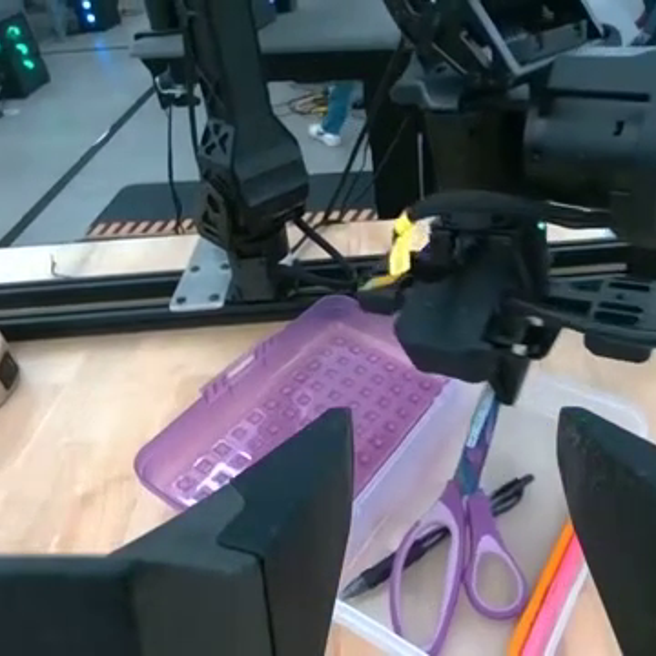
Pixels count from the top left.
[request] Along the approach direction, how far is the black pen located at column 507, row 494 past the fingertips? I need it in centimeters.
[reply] Estimated 22.0 cm.
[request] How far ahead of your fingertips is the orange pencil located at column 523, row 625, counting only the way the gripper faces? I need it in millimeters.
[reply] Roughly 144 mm.
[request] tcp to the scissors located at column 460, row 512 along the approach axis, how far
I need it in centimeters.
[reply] 19.3 cm or so.
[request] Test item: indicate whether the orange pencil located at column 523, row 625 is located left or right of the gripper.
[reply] Right, I think.
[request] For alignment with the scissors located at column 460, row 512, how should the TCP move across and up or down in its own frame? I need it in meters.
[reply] To line the gripper up with the scissors located at column 460, row 512 in its own frame, it should move 0.021 m right and 0.162 m down.
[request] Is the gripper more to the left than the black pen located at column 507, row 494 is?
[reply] yes
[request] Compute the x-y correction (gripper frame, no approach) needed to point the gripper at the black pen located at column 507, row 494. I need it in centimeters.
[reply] Move the gripper 5.4 cm right and 16.8 cm down.
